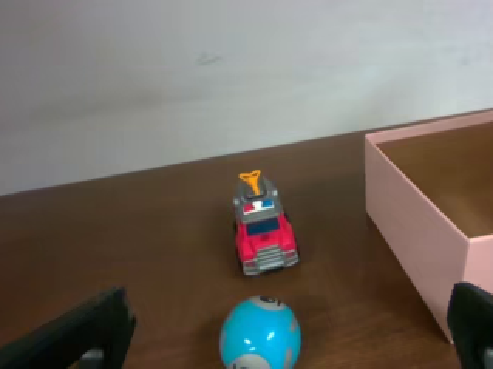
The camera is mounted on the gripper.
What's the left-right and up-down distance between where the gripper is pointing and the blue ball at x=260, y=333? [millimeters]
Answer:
left: 22 millimeters / down: 118 millimeters
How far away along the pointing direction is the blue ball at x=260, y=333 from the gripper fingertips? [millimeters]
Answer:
88 millimeters
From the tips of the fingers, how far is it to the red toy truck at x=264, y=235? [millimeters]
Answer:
242 millimeters
